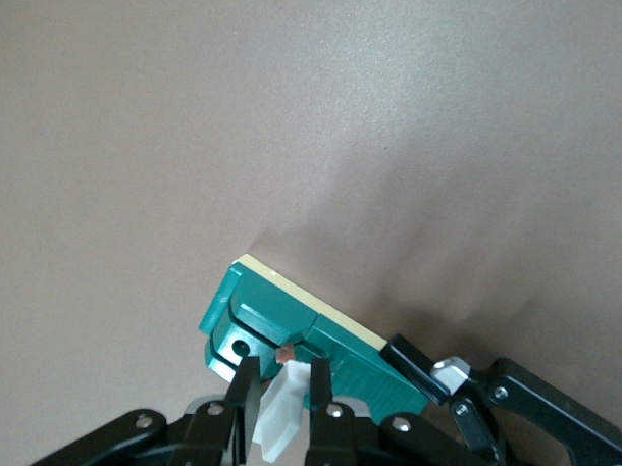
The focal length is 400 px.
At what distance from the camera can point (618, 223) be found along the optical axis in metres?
0.179

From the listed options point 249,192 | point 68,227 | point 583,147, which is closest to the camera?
point 583,147

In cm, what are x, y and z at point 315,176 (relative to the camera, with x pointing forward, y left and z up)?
(20.7, -0.2, 2.9)

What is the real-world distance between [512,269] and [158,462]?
0.562ft

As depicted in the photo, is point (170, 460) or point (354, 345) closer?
point (170, 460)

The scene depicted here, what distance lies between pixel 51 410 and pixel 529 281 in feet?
1.058

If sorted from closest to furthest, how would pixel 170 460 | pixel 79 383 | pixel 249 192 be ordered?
1. pixel 170 460
2. pixel 249 192
3. pixel 79 383

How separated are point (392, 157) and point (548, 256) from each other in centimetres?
8.9

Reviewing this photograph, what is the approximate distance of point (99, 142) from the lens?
233mm

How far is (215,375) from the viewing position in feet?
0.793

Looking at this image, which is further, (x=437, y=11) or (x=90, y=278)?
(x=90, y=278)

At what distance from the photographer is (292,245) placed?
0.216 metres

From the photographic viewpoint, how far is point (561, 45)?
0.565 feet

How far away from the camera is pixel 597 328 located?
0.188 m

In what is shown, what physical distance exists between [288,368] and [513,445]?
14.1 centimetres

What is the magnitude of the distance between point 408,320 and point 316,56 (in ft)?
0.471

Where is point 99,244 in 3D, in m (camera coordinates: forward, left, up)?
(0.245, 0.132, -0.007)

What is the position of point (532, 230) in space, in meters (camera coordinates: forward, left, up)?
(0.187, -0.106, 0.001)

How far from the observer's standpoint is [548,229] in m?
0.186

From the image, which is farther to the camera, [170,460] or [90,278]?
[90,278]

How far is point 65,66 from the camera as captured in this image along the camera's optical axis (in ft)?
0.752

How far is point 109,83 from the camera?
224 mm

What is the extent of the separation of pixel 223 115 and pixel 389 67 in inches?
3.50
